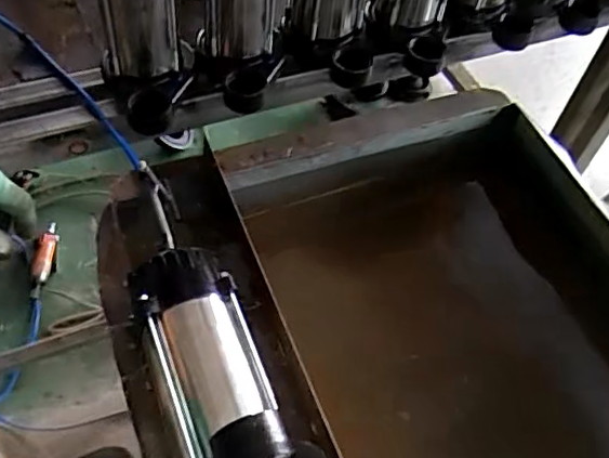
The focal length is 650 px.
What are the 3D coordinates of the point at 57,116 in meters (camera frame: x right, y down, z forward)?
(-0.305, -0.140, 0.786)

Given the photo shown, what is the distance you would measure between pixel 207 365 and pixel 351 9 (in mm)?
548

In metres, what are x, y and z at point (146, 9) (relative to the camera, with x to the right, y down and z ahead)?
(-0.175, -0.243, 0.694)

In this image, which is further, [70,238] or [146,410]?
[70,238]

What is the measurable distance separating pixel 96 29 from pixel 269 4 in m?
0.264

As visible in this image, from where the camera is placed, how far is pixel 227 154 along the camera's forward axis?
772 millimetres

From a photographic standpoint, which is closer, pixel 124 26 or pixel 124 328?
pixel 124 328

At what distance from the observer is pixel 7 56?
2.749 feet

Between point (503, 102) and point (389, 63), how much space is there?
16.9cm

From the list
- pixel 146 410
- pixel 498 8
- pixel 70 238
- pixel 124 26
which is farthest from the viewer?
pixel 70 238

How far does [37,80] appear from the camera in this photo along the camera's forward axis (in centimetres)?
82.2

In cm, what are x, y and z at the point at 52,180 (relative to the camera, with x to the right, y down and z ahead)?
(-65.5, -12.8, 166.5)

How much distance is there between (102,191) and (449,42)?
3.364 ft

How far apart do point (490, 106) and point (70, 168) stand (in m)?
1.162

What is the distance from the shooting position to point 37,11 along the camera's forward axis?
2.904ft

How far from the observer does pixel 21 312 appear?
147.2 cm

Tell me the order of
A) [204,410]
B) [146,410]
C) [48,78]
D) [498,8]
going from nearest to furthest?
[204,410] < [146,410] < [48,78] < [498,8]

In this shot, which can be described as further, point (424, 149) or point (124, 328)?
point (424, 149)

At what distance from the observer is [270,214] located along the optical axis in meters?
0.860

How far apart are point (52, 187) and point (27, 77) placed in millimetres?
897

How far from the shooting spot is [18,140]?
0.779 m

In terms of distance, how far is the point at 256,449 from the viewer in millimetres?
432

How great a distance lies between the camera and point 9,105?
79.6 centimetres
